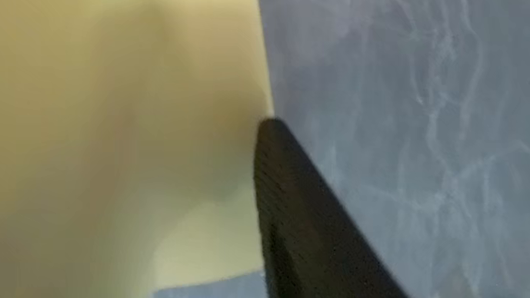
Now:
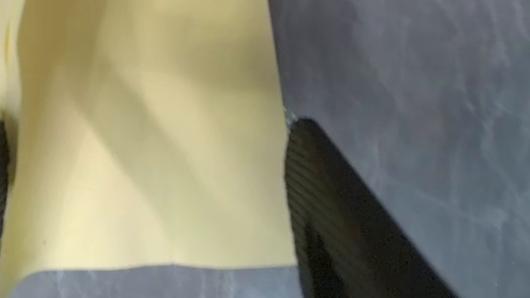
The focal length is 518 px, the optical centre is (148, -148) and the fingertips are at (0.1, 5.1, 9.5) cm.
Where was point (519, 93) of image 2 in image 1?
[461, 83]
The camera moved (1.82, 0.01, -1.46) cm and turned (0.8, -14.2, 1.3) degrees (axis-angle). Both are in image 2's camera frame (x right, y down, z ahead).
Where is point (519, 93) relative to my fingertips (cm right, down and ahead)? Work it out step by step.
Same point in image 1: (461, 83)
Lens distortion: small
Corrected for the turn = (461, 83) rotated by (-0.8, 14.2, -1.3) degrees = (683, 133)
Parallax in x = 683 − 519 = 164 px
Pixels from centre = 683 − 148 = 535 px
Depth = (focal length × move right − pixels from centre × move ahead) ÷ parallax = (518 × 1.82 − 535 × (-1.46)) ÷ 164 = (942.76 − (-781.1)) ÷ 164 = 1723.86 ÷ 164 = 10.5 cm
Right of the camera ≈ 7.6 cm
Down from the camera ≈ 4.6 cm
Offset = (right, down, depth) − fingertips = (7.6, 4.6, 10.5) − (0.1, 5.1, 9.5) = (7.5, -0.5, 1.0) cm
Between the fingers? no
